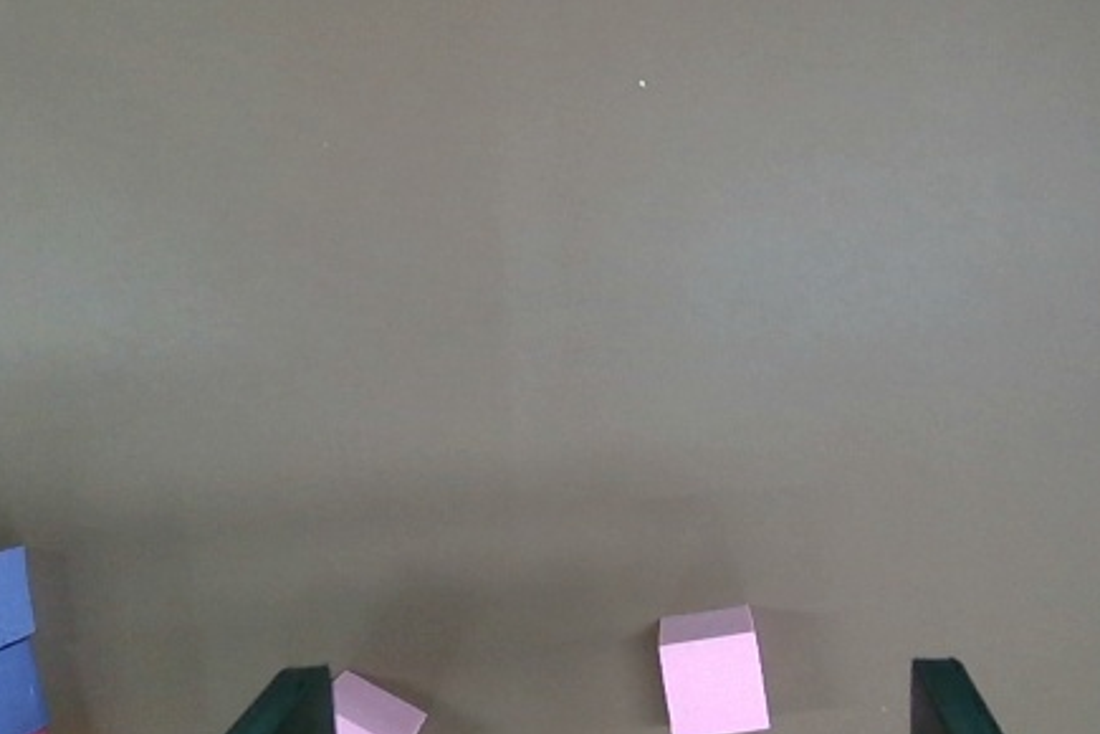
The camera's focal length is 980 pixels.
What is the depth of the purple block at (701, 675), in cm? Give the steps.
Physical size ≈ 5.9 cm
Edge pixels: (663, 681), (758, 667)
Size in pixels = sqrt((758 - 663)^2 + (681 - 667)^2) = 96 px
Depth = focal length * physical size / size in pixels = 980 * 5.9 / 96 = 60.2 cm
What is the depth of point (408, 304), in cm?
66.5
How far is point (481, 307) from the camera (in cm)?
66.4
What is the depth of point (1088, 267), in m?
0.66
